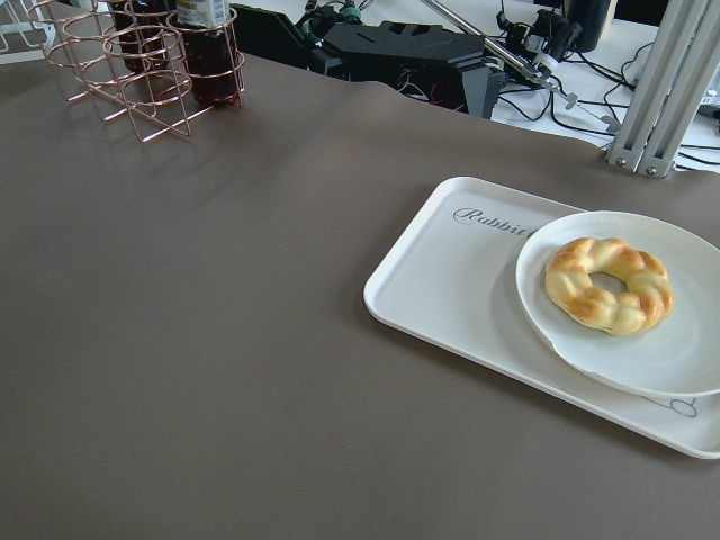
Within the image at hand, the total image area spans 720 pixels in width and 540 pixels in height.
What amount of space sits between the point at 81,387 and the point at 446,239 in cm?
35.0

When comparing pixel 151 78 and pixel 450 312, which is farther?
pixel 151 78

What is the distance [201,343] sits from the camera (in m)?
0.444

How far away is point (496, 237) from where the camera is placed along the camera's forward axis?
52.1 cm

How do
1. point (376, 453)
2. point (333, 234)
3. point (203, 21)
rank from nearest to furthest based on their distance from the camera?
point (376, 453), point (333, 234), point (203, 21)

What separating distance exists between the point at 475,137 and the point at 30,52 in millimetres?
722

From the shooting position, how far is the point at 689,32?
0.477 meters

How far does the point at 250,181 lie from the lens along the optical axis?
1.959 ft

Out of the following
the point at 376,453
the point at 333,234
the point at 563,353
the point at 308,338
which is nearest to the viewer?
the point at 376,453

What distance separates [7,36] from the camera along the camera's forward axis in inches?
33.13

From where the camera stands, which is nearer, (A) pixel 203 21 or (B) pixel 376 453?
(B) pixel 376 453

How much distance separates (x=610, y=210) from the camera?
544 millimetres

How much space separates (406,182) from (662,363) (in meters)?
0.310

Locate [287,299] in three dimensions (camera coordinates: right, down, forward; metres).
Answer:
(-0.067, 0.029, 0.474)

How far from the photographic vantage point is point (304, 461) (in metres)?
0.372

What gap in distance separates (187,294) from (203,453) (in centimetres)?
16.0

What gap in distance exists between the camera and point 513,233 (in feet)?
1.723

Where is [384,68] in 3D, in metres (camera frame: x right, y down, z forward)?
(0.034, -0.299, 0.777)

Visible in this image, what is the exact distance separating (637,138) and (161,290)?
51.8 centimetres

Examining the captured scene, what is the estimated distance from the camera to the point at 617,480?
35.7 cm

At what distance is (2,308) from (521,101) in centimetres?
81.2

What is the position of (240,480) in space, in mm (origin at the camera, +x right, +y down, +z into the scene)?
(-85, 149, 363)

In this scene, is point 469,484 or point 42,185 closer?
point 469,484
